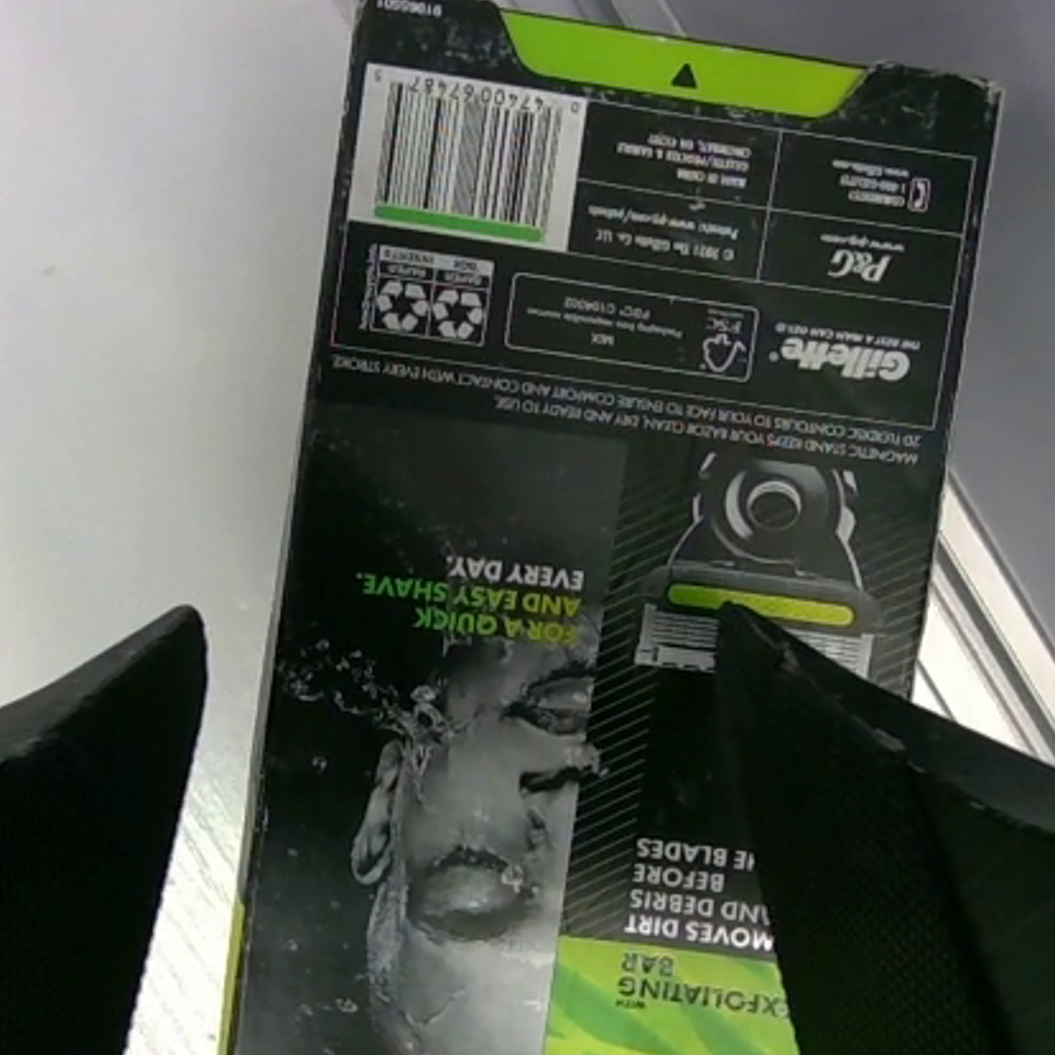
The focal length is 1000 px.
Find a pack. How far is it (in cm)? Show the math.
Pixel: (640, 317)
Edges: (290, 542), (921, 628)
Apparent size = √((921 - 290)² + (628 - 542)²) = 637 px
True size ≈ 9.6 cm
Distance from the camera = focal length × true size / apparent size = 1000 × 9.6 / 637 = 15.1 cm
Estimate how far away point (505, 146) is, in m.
0.15
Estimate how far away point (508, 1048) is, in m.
0.15
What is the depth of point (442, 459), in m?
0.15
